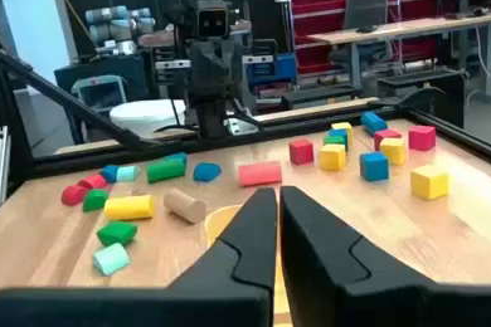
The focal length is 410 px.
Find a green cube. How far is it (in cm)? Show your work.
Position in the image: (117, 232)
Edge pixels: (97, 233), (135, 233)
Apparent span = 135 - 97 = 38 px
True span ≈ 4.4 cm
Distance from the camera = focal length * true span / apparent span = 410 * 4.4 / 38 = 47.5 cm
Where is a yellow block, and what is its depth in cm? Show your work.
Position in the image: (428, 176)
Edge pixels: (429, 165), (429, 199)
Apparent span = 199 - 165 = 34 px
True span ≈ 4.1 cm
Distance from the camera = focal length * true span / apparent span = 410 * 4.1 / 34 = 49.4 cm
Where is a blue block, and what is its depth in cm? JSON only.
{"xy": [373, 160], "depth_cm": 53.9}
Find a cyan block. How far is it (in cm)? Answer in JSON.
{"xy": [373, 122], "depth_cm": 70.4}
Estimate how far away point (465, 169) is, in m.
0.540
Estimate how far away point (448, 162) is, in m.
0.564
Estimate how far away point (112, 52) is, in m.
2.603
